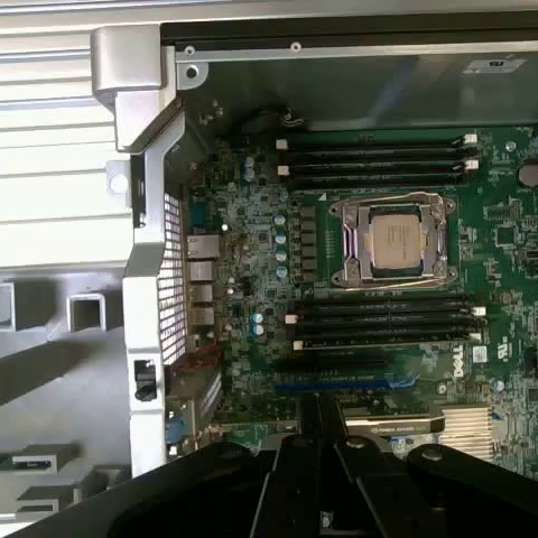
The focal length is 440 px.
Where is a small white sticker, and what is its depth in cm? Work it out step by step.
Location: (495, 66)
Opposite edges: (467, 66), (520, 66)
Span in the image = 520 − 467 = 53 px
Physical span ≈ 3.0 cm
Distance from the camera = focal length × physical span / span in the image = 440 × 3.0 / 53 = 24.9 cm
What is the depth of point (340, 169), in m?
0.354
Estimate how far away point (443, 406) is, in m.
0.356
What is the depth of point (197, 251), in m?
0.327
